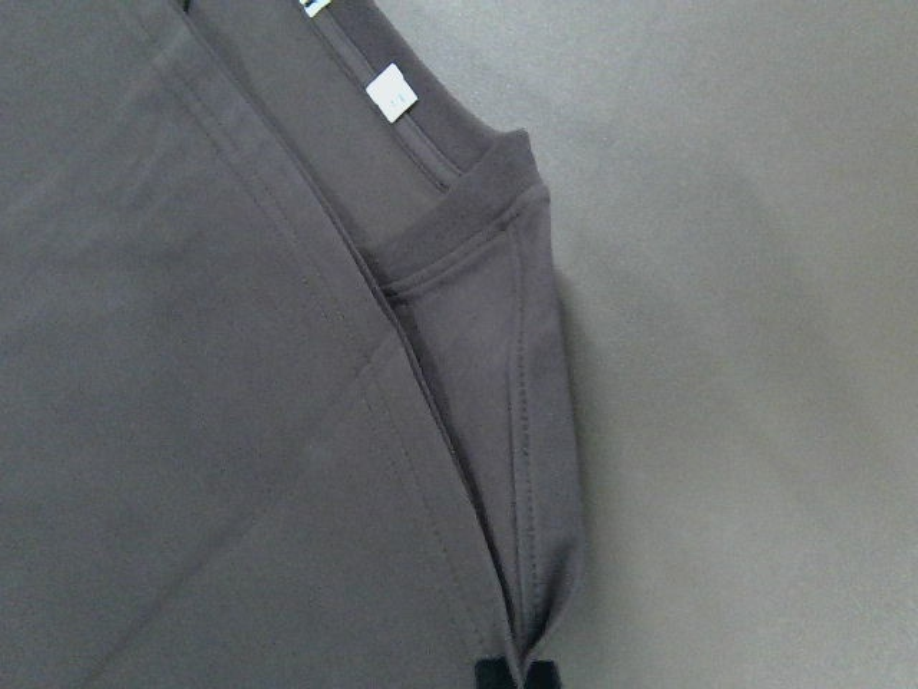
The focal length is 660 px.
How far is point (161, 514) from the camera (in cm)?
24.8
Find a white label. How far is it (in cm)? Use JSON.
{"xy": [390, 92], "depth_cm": 24.4}
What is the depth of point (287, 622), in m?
0.229
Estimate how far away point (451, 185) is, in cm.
23.2
